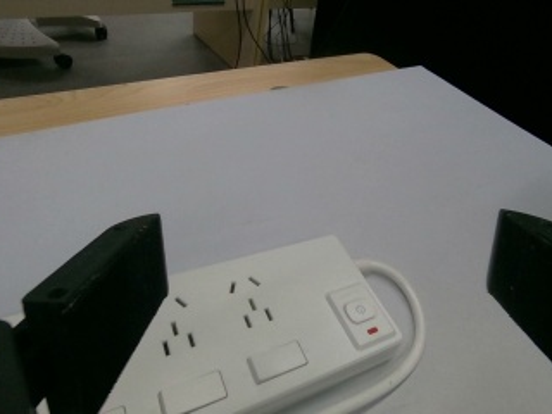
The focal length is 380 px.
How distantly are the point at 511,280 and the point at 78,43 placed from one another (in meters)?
2.020

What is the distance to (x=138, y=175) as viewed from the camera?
31.2 centimetres

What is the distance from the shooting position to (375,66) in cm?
60.6

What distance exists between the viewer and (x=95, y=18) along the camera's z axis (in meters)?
1.765

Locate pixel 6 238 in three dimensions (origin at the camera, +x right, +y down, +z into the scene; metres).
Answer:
(-0.177, 0.021, 0.249)

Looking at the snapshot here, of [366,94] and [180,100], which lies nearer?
[180,100]

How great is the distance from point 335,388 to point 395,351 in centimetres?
4.3

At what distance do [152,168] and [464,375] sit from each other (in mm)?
278

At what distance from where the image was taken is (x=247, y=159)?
1.149ft

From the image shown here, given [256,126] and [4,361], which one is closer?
[4,361]

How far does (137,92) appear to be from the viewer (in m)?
0.436

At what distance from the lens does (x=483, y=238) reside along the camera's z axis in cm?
32.3

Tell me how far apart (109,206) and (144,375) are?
0.478 feet

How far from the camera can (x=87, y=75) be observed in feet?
5.008

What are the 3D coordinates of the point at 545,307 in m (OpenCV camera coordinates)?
(0.057, 0.021, 0.077)

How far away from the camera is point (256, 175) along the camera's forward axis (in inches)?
13.23

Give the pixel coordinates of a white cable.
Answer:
[418, 319]

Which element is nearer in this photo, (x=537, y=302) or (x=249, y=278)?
(x=537, y=302)
